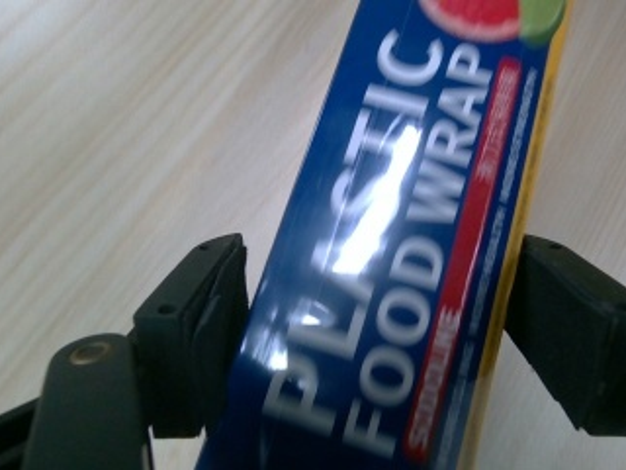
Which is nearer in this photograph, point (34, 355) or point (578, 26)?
point (34, 355)

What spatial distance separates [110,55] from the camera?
14.8 centimetres

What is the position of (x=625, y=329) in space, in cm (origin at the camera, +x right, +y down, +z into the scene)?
(4.6, 1.4, 6.0)

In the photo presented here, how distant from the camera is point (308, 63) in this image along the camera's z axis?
0.15 m

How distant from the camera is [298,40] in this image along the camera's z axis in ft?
0.50

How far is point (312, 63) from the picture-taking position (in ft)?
0.49

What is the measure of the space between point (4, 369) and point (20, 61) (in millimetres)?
100

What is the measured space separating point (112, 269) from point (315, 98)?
87 millimetres

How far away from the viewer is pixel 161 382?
0.216 feet

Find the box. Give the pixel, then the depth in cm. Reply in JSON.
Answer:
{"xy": [390, 243], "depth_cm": 7.4}

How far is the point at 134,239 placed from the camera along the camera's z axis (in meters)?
0.14

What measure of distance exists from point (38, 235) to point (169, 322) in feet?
0.32

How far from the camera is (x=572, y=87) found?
15.1 cm

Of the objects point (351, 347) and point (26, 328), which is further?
point (26, 328)

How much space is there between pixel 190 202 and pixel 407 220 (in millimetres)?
86

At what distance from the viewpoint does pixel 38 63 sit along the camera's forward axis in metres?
0.15

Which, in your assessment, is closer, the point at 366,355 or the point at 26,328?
the point at 366,355

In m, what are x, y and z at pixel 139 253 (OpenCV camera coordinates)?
(-0.054, 0.006, 0.136)
